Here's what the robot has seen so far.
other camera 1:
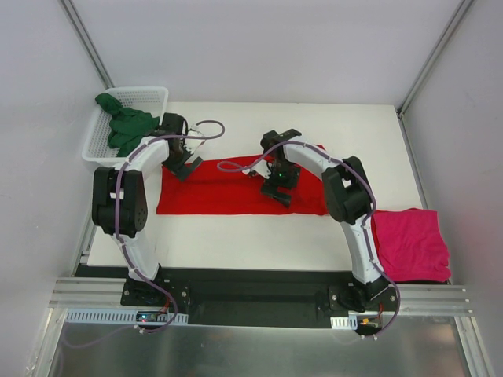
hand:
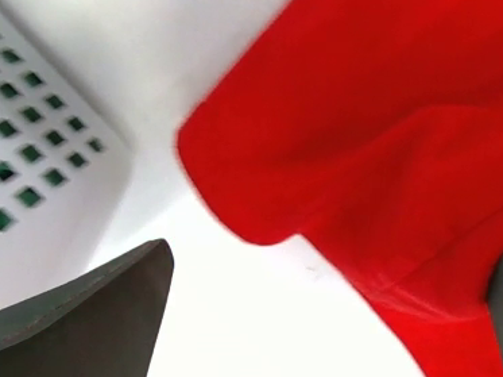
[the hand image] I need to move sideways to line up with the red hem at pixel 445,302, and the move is 38 mm right.
